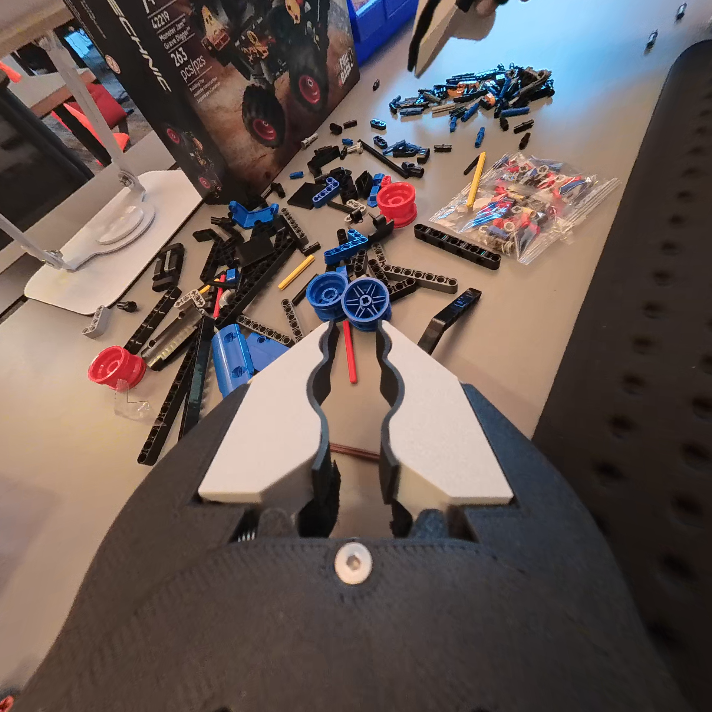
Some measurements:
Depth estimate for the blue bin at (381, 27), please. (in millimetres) 416 mm
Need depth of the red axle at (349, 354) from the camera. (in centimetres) 19.3 cm
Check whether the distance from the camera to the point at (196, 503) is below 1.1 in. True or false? false
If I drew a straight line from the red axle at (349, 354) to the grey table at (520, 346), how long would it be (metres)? 0.101 m
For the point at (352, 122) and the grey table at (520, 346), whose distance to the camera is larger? the point at (352, 122)
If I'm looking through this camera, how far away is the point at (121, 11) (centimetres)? 20.1 cm
